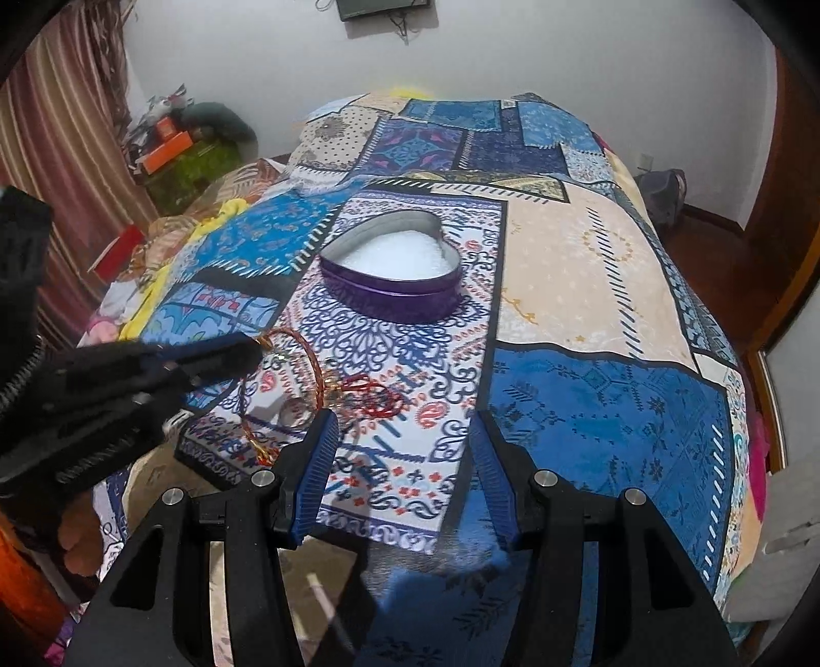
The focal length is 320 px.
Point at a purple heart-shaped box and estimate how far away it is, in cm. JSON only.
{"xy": [405, 302], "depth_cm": 19.7}
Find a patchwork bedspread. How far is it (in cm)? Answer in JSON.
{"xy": [599, 364], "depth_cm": 16.6}
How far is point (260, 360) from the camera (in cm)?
14.4
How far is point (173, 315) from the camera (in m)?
0.252
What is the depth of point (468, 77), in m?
1.032
